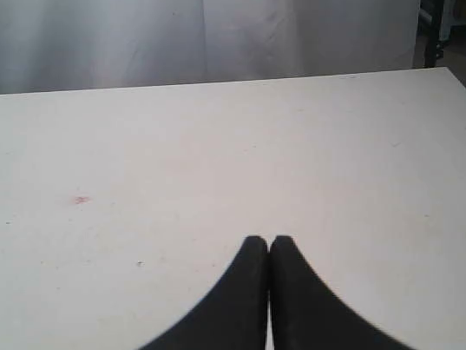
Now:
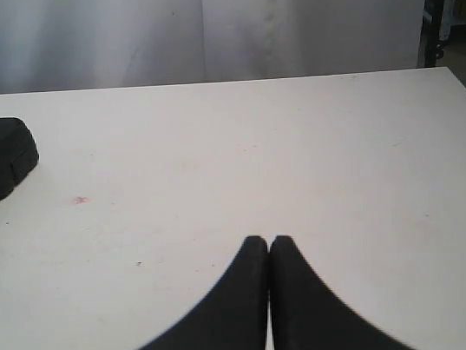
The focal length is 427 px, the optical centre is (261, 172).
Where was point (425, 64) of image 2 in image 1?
[425, 65]
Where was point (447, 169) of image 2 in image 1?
[447, 170]
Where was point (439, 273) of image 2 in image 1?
[440, 273]
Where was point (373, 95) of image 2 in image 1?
[373, 95]
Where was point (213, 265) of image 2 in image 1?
[212, 265]
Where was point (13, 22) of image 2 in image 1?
[13, 22]
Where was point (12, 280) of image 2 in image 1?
[11, 280]
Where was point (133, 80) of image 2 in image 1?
[132, 80]
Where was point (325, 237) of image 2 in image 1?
[326, 238]
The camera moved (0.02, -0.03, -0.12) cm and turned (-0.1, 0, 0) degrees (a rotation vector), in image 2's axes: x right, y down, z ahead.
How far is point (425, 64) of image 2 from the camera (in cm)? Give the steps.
Match in image 1: (425, 65)
Lens distortion: small
Without the rotation = (425, 65) rotated by (0.1, 0, 0) degrees = (425, 64)
Shift in x = 425 - 425 = 0 px, too small to triangulate
Depth ≈ 89.3 cm
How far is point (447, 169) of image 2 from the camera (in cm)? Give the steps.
Match in image 1: (447, 170)
Lens distortion: small
Without the rotation = (447, 170) rotated by (0.1, 0, 0) degrees = (447, 169)
Shift in x = 447 - 447 = 0 px, too small to triangulate
Depth ≈ 44.7 cm
